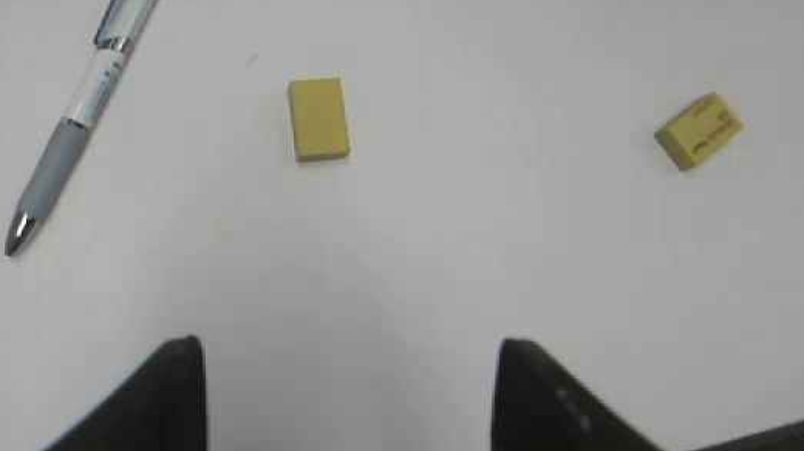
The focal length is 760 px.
**Taking x to grow rightward, would the offset dx = x_object - x_centre for the eraser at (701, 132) be positive or negative?**
positive

**Is the eraser more or less of a hazard to an arm working on the left side of the view than to one on the right?**
less

